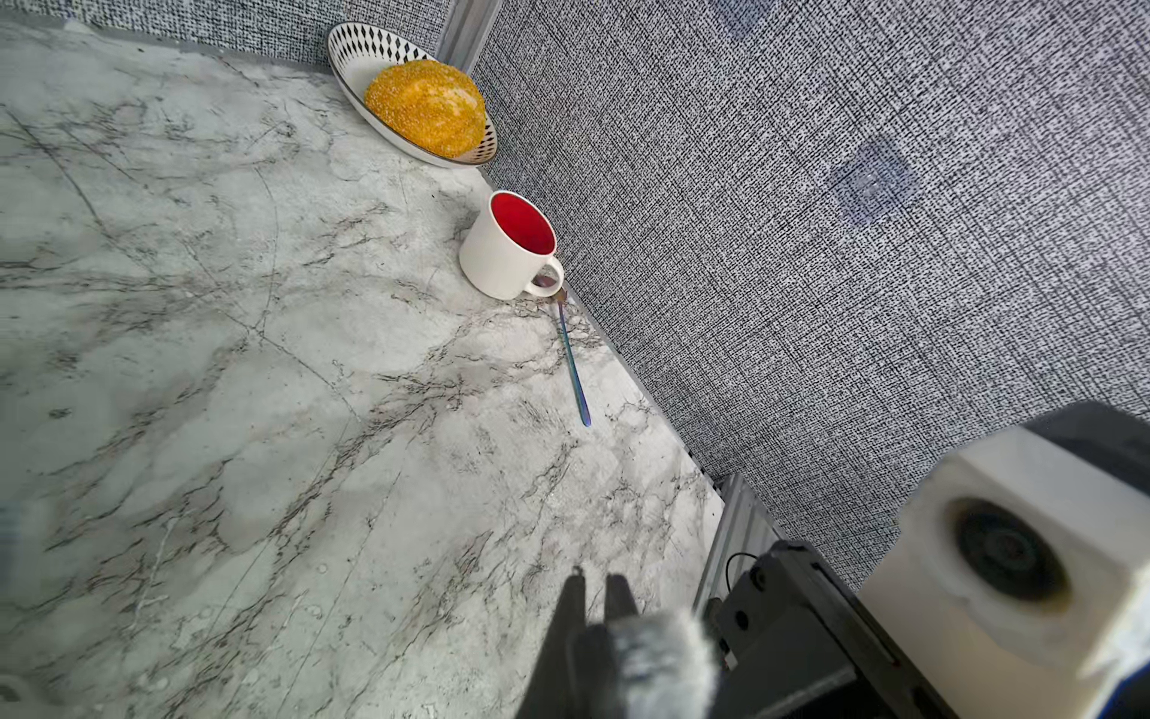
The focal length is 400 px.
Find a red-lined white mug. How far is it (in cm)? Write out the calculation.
Position in the image: (509, 245)
Endpoints: (492, 296), (543, 213)
Size in the image = sqrt((543 - 492)**2 + (296 - 213)**2) = 97 px
Real size ~ 10.5 cm
Distance from the camera = focal length * real size / size in the image = 400 * 10.5 / 97 = 43.3 cm
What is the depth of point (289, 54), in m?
0.449
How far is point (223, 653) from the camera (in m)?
0.208
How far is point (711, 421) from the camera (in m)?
0.614
